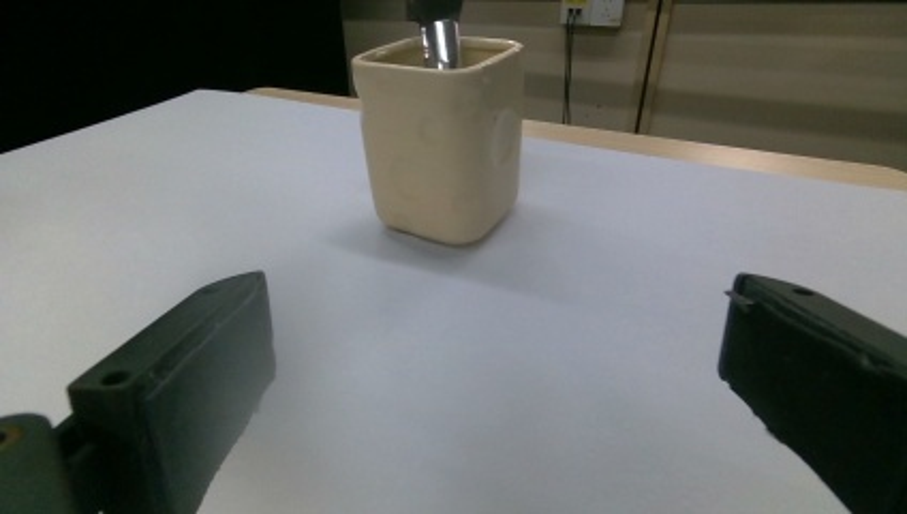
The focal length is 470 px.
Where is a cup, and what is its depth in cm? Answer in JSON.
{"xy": [441, 135], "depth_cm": 24.5}
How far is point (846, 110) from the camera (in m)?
1.15
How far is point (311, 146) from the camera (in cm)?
44.6
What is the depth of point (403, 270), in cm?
27.6
